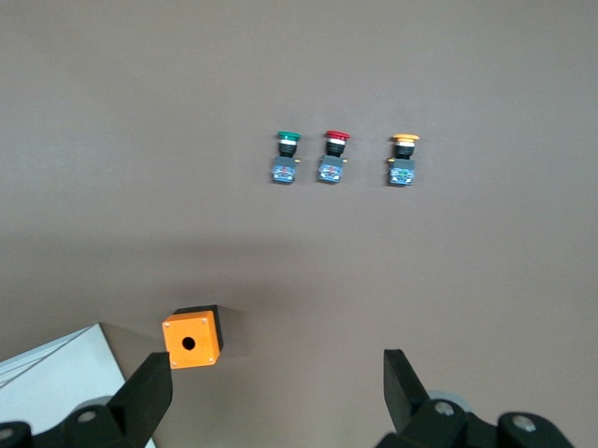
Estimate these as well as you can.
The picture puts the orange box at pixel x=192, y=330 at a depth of 556 millimetres.
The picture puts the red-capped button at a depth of 554 millimetres.
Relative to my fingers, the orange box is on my left.
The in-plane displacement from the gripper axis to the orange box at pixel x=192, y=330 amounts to 154 millimetres left and 147 millimetres down.
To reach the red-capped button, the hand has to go right.
